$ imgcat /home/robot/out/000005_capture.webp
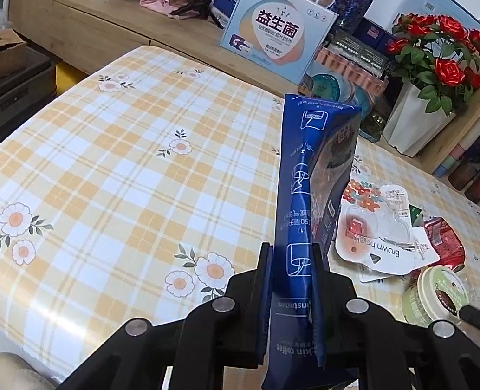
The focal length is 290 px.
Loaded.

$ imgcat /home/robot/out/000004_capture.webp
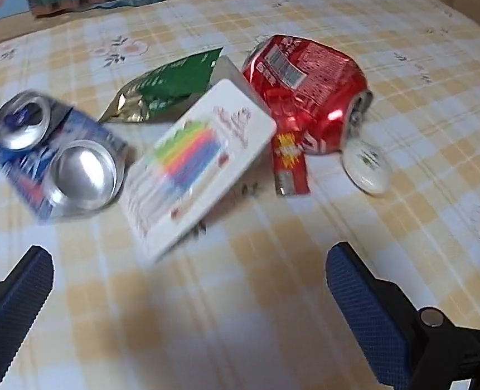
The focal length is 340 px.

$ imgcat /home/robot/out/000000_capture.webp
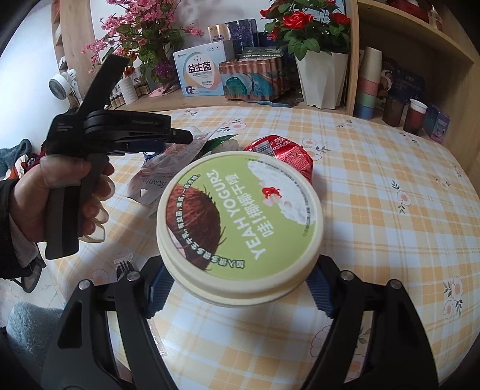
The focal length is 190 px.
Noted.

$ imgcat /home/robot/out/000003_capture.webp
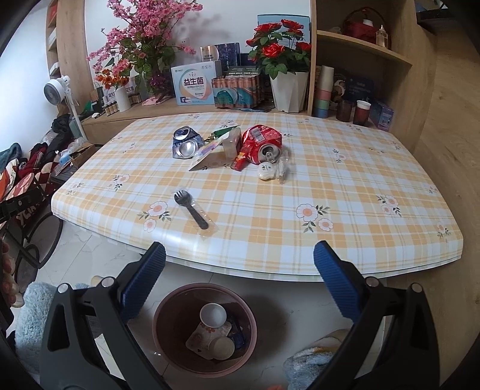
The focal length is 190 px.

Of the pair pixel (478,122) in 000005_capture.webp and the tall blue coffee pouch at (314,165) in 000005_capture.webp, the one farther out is pixel (478,122) in 000005_capture.webp.
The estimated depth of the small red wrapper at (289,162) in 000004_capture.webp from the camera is 23.5 centimeters.
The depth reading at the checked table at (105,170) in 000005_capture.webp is 30.3 centimeters.
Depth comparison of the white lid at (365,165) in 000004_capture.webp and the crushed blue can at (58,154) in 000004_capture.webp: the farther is the white lid.
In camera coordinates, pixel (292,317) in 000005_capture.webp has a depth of 10.4 centimeters.
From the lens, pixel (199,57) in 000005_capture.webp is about 70.3 centimeters away.
